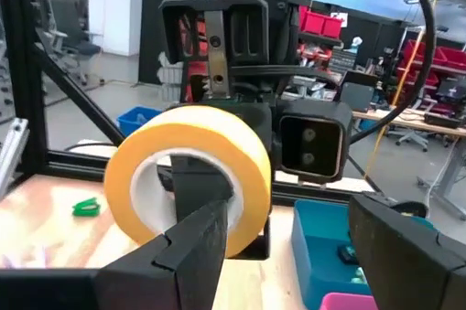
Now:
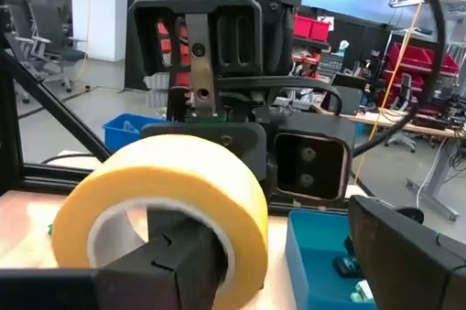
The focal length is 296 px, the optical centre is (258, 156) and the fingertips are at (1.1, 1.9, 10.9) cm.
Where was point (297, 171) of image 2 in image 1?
[299, 150]
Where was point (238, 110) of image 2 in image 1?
[248, 95]
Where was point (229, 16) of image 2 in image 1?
[241, 14]
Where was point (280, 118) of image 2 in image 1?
[285, 103]
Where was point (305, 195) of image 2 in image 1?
[306, 172]
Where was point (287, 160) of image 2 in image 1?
[290, 141]
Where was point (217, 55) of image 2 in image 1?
[230, 46]
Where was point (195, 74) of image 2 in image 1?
[212, 62]
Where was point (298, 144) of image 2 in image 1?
[301, 126]
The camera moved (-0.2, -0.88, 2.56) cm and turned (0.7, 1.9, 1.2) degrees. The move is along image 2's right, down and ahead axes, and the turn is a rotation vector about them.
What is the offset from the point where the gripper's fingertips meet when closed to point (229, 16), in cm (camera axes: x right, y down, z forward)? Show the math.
In image 1: (241, 14)
Lens distortion: small
Without the rotation = (241, 14) rotated by (-0.7, -1.9, -1.2) degrees = (228, 19)
Shift in y = 19 − 16 = 3 px, too small to triangulate
Depth ≈ 13.4 cm
Right of the camera = (x − centre x) × depth / focal length = (229 − 258) × 13.4 / 296 = -1.3 cm
Down from the camera = (y − centre y) × depth / focal length = (16 − 156) × 13.4 / 296 = -6.3 cm
From the fingertips = (right, down, depth) − fingertips = (-1.3, -6.3, 13.4) − (1.1, 1.9, 10.9) = (-2.4, -8.2, 2.5) cm
Would the fingertips close on that exact spot? no
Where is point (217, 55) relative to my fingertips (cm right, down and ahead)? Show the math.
In image 1: (230, 46)
Lens distortion: small
Without the rotation = (230, 46) rotated by (-0.7, -1.9, -1.2) degrees = (218, 50)
Shift in y = 50 − 55 = -5 px, too small to triangulate
Depth ≈ 14.1 cm
Right of the camera = (x − centre x) × depth / focal length = (217 − 258) × 14.1 / 296 = -2.0 cm
Down from the camera = (y − centre y) × depth / focal length = (55 − 156) × 14.1 / 296 = -4.8 cm
From the fingertips = (right, down, depth) − fingertips = (-2.0, -4.8, 14.1) − (1.1, 1.9, 10.9) = (-3.1, -6.7, 3.2) cm
Would the fingertips close on that exact spot? no
